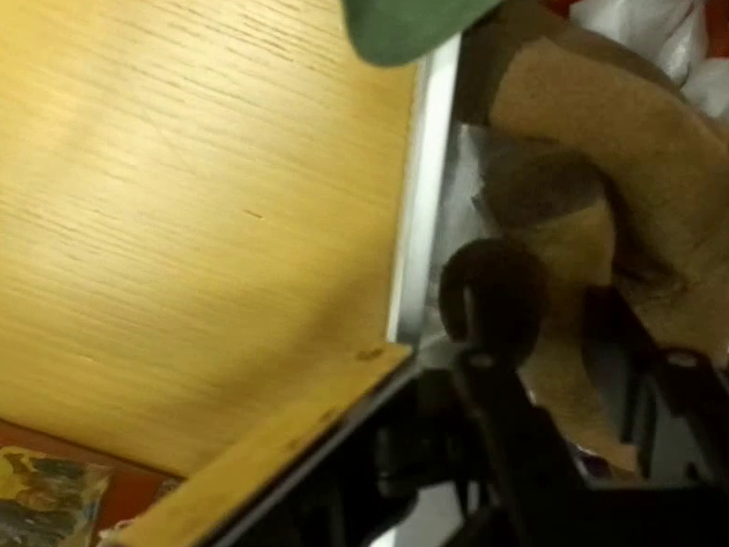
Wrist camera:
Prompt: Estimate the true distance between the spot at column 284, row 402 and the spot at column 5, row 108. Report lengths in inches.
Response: 6.9 in

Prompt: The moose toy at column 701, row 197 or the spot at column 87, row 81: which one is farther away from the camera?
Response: the spot at column 87, row 81

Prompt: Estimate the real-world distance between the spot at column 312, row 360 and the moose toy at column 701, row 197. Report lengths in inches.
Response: 8.2 in

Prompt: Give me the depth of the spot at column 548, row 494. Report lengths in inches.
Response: 3.2 in

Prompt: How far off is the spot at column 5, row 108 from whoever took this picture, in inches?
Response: 12.0 in

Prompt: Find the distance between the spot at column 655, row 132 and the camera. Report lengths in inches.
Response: 5.9 in

